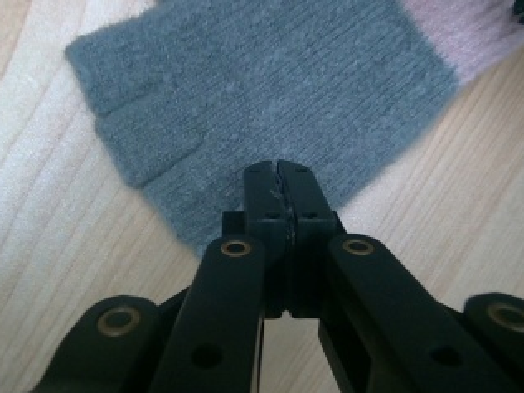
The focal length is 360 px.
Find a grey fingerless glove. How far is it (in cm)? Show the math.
Position in the image: (272, 92)
Endpoints: (110, 151), (507, 16)
Size in the image = sqrt((507 - 110)^2 + (151 - 16)^2) = 419 px
Actual size: about 14.4 cm
Depth = focal length * actual size / size in the image = 360 * 14.4 / 419 = 12.4 cm
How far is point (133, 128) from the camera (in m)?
0.113
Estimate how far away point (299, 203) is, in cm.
8.7
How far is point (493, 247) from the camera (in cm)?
12.6
